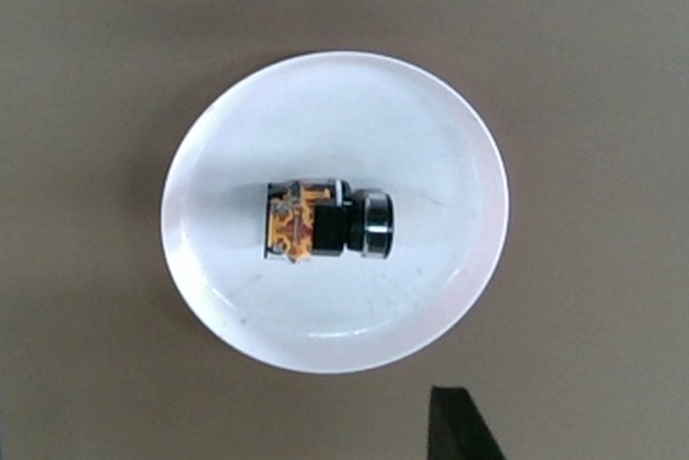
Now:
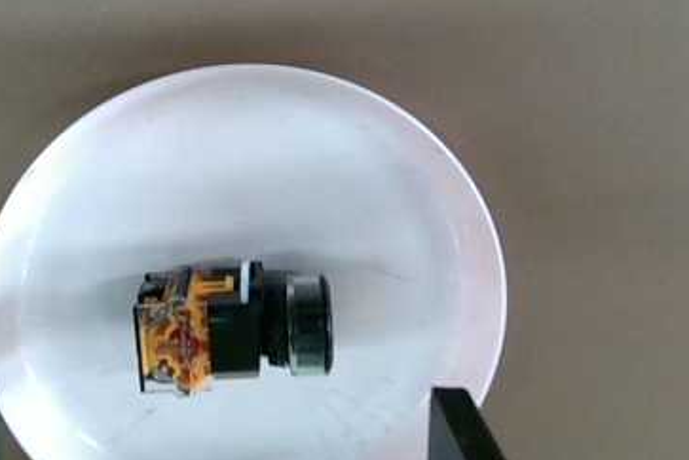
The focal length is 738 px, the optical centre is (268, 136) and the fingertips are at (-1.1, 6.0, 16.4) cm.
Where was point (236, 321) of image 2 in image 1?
[332, 218]
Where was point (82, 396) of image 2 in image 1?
[215, 261]
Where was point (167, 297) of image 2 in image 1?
[288, 197]
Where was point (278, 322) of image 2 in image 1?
[357, 221]
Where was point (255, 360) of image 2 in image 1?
[340, 245]
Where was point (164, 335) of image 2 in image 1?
[284, 222]
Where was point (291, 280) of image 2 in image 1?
[368, 195]
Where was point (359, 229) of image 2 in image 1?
[414, 166]
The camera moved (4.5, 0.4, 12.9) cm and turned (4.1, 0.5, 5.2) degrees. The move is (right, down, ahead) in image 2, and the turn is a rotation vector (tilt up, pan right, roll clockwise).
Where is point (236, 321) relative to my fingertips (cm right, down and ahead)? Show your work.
In image 1: (332, 218)
Lens distortion: small
Without the rotation = (332, 218) rotated by (-4.1, -0.5, -5.2) degrees = (336, 266)
Parallax in x = 336 - 236 = 100 px
Pixels from centre = 336 - 268 = 68 px
Depth = (focal length * move right - pixels from centre * move ahead) / parallax = (738 * 4.5 - 68 * 12.9) / 100 = (3321 - 877.2) / 100 = 2443.8 / 100 = 24.4 cm
Right of the camera = (x - centre x) * depth / focal length = (236 - 268) * 24.4 / 738 = -1.1 cm
Down from the camera = (y - centre y) * depth / focal length = (321 - 136) * 24.4 / 738 = 6.1 cm
Offset = (right, down, depth) - fingertips = (-1.1, 6.1, 24.4) - (-1.1, 6.0, 16.4) = (0.0, 0.1, 8.0) cm
If I closed now, would that point be between the fingertips? no
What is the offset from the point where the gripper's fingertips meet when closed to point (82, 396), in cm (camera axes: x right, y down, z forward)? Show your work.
In image 1: (215, 261)
Lens distortion: small
Without the rotation = (215, 261) rotated by (-4.1, -0.5, -5.2) degrees = (222, 321)
Parallax in x = 222 - 82 = 140 px
Pixels from centre = 222 - 268 = -46 px
Depth = (focal length * move right - pixels from centre * move ahead) / parallax = (738 * 4.5 - (-46) * 12.9) / 140 = (3321 - (-593.4)) / 140 = 3914.4 / 140 = 28.0 cm
Right of the camera = (x - centre x) * depth / focal length = (82 - 268) * 28.0 / 738 = -7.1 cm
Down from the camera = (y - centre y) * depth / focal length = (396 - 136) * 28.0 / 738 = 9.9 cm
Offset = (right, down, depth) - fingertips = (-7.1, 9.9, 28.0) - (-1.1, 6.0, 16.4) = (-6.0, 3.9, 11.6) cm
If I closed now, would that point be between the fingertips? no
